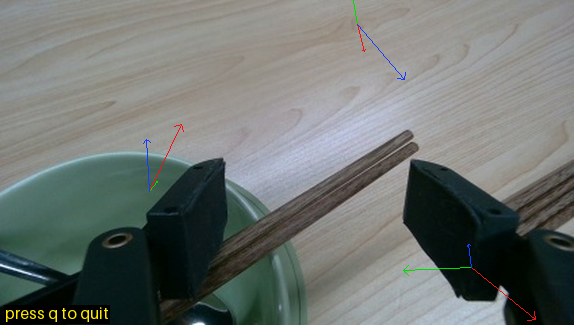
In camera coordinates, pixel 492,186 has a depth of 19.9 centimeters.
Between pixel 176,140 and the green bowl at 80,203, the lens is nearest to the green bowl at 80,203.
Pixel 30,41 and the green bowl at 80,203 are 18.0 centimeters apart.
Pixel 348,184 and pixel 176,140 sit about 13.1 centimeters from each other.
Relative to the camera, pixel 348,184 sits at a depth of 10.9 centimeters.
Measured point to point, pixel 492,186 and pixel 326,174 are 11.4 centimeters apart.
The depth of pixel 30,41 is 21.9 centimeters.
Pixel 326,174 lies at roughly 19.3 centimeters from the camera.
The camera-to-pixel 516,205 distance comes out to 18.8 centimeters.
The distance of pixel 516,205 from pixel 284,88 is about 17.4 centimeters.
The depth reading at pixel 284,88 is 22.0 centimeters.
